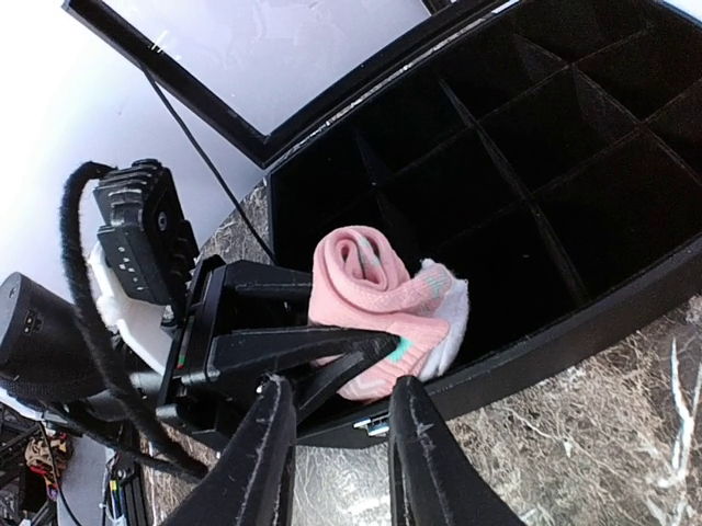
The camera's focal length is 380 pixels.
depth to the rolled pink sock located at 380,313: 0.146 m
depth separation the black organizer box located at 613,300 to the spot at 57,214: 0.333 m
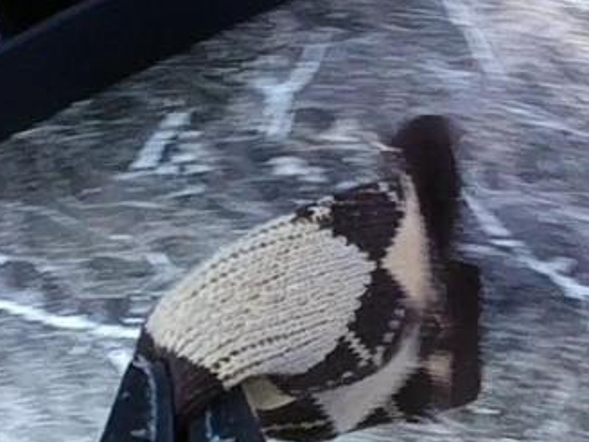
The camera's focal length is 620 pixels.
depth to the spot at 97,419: 0.292 m
